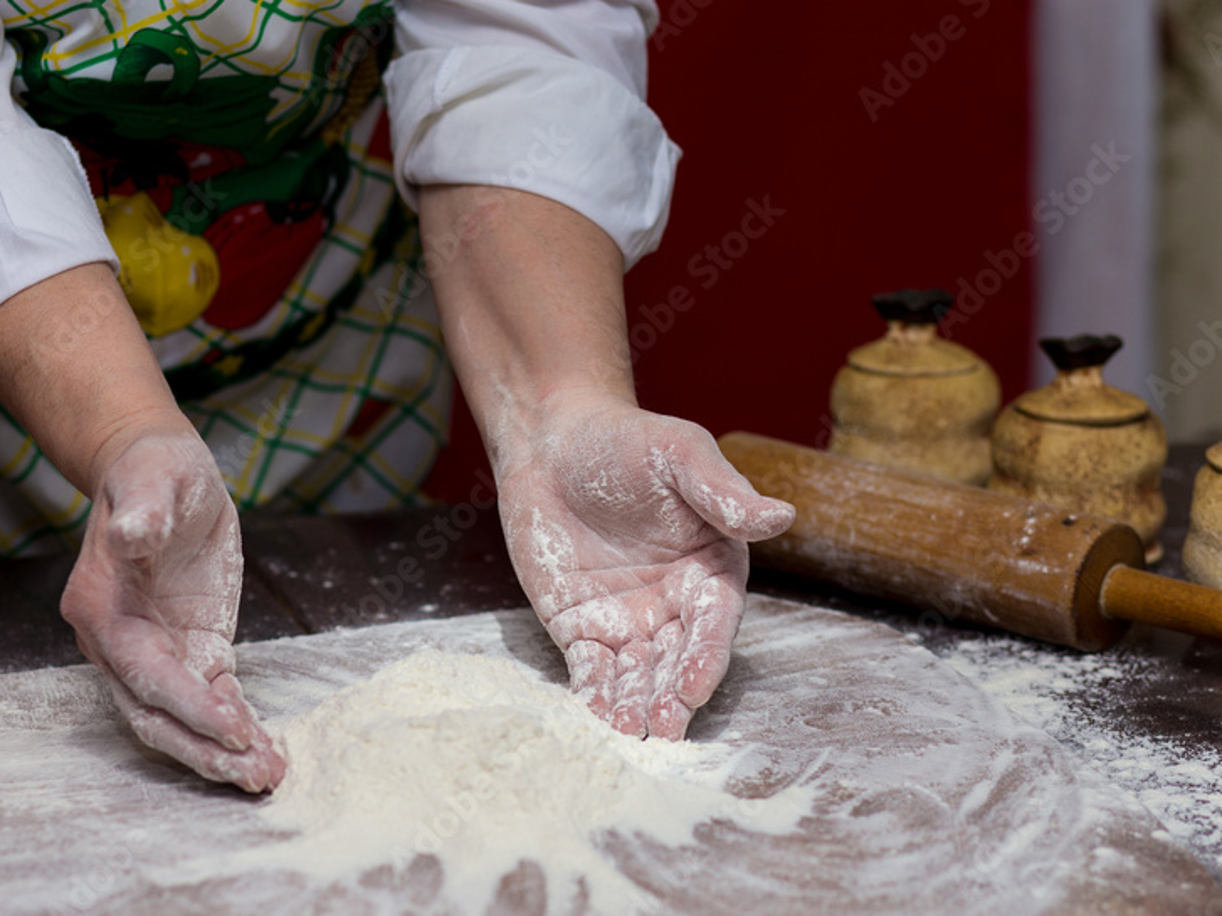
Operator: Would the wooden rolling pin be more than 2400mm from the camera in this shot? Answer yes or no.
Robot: no
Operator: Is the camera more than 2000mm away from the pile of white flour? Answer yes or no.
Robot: no
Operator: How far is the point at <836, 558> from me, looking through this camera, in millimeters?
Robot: 1169
